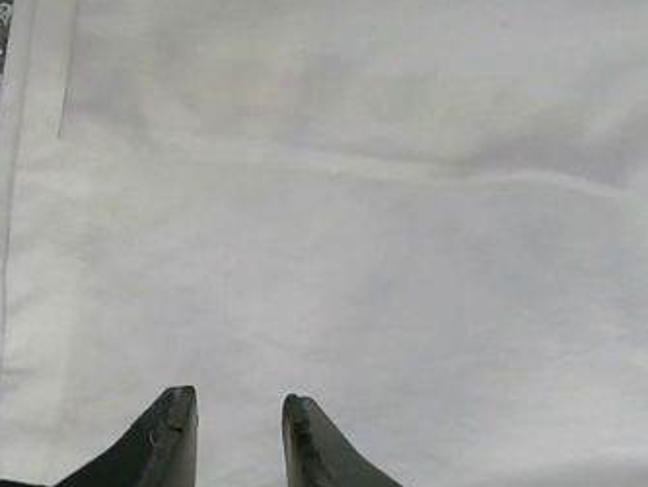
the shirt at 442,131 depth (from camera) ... 8.7 inches
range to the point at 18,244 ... 9.0 inches
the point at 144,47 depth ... 8.0 inches
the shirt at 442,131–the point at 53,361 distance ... 5.8 inches
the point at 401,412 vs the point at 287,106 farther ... the point at 401,412
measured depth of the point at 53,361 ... 9.8 inches
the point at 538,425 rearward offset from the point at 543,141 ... 2.0 inches
